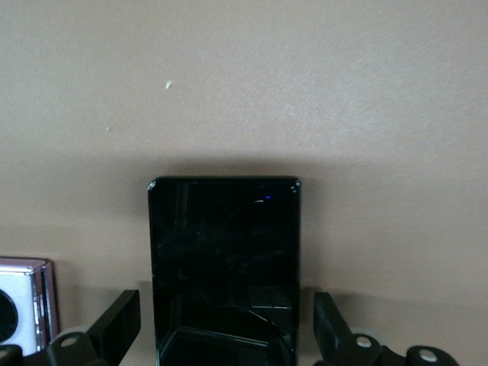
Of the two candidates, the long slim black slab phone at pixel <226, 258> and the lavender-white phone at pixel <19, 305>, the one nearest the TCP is the long slim black slab phone.
